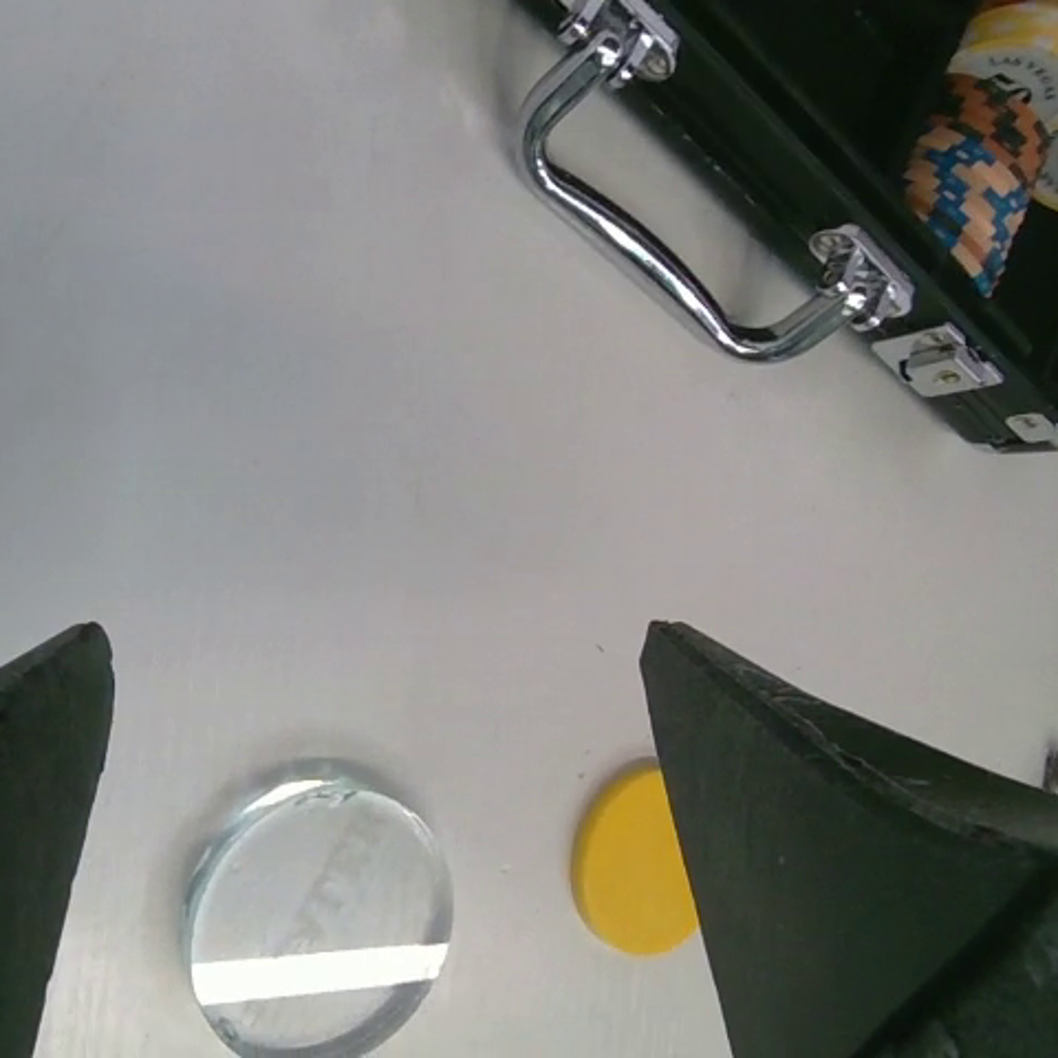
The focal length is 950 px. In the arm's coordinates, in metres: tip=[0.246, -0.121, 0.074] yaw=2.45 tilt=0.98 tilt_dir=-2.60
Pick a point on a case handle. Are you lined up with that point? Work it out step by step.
Case handle: at (867, 296)
Spot straight below the gripper: (247, 619)
Gap right in the picture ≈ 0.156 m
Gap up in the picture ≈ 0.081 m
Picture right, in the arm's axes = (cos(yaw), sin(yaw)) = (cos(2.45), sin(2.45)) = (-0.770, 0.638)
Picture up, in the arm's axes = (-sin(yaw), cos(yaw)) = (-0.638, -0.770)
Move = gap right × picture right + gap up × picture up = 0.156 × (-0.770, 0.638) + 0.081 × (-0.638, -0.770) = (-0.172, 0.037) m
New position = tip + move = (0.246, -0.121) + (-0.172, 0.037) = (0.074, -0.084) m
Distance to move = √((-0.172)² + 0.037²) = 0.176 m
Lined up (within 0.02 m)? 0.176 ≥ 0.02, so no
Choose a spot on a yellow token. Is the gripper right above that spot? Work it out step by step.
Yellow token: at (633, 898)
Spot straight below the gripper: (247, 619)
Gap right in the picture ≈ 0.106 m
Gap up in the picture ≈ -0.078 m
Picture right, in the arm's axes = (cos(yaw), sin(yaw)) = (cos(2.45), sin(2.45)) = (-0.770, 0.638)
Picture up, in the arm's axes = (-sin(yaw), cos(yaw)) = (-0.638, -0.770)
Move = gap right × picture right + gap up × picture up = 0.106 × (-0.770, 0.638) + (-0.078) × (-0.638, -0.770) = (-0.032, 0.128) m
New position = tip + move = (0.246, -0.121) + (-0.032, 0.128) = (0.214, 0.007) m
Distance to move = √((-0.032)² + 0.128²) = 0.132 m
Lined up (within 0.02 m)? 0.132 ≥ 0.02, so no
